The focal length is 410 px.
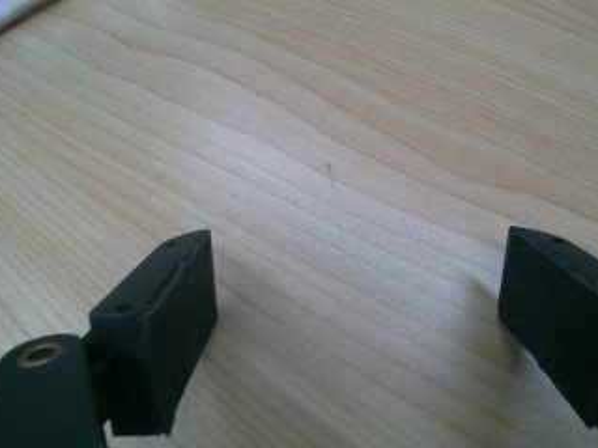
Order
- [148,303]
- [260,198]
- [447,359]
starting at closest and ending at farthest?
[148,303] → [447,359] → [260,198]

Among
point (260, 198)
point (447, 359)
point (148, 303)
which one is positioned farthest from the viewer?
point (260, 198)

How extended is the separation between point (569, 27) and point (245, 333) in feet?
0.551

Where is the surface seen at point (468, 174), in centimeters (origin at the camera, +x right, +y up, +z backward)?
(5.2, 1.5, -12.2)

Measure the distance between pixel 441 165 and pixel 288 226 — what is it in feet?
0.170

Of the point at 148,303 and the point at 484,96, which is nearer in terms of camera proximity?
the point at 148,303

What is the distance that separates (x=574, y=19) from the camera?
0.156 meters

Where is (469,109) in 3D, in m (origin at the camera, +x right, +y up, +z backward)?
(0.058, 0.039, -0.135)

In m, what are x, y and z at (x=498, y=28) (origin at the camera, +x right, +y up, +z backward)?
(0.078, 0.077, -0.155)

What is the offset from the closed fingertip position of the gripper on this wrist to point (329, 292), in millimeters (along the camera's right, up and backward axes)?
(-7, -11, 6)

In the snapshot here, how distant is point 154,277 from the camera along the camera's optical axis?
0.070m

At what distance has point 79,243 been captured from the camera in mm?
117

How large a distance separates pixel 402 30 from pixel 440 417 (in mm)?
137

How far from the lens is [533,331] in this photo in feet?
0.243

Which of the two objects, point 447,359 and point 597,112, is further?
point 597,112

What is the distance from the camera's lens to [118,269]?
4.44 inches

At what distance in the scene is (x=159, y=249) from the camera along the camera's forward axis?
3.20 inches

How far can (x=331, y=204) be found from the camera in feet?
0.391

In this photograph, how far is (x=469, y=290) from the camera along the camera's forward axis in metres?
0.104

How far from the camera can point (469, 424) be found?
89 millimetres

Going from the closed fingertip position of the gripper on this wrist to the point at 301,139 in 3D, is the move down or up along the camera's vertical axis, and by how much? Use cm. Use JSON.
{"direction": "up", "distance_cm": 3.4}

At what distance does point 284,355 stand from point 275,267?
2.3 cm

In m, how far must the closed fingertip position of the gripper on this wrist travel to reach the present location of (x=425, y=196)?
0.027

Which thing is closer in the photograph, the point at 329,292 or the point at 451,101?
the point at 329,292

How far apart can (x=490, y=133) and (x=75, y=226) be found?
0.131 meters

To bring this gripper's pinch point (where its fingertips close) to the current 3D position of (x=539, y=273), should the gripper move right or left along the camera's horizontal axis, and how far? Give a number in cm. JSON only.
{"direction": "right", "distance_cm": 2.9}

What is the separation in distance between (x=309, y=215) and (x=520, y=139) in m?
0.074
